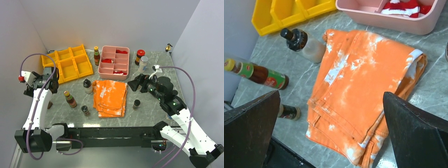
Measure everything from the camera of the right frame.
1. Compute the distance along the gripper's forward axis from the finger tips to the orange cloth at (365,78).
6.8 in
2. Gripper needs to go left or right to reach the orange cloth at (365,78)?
right
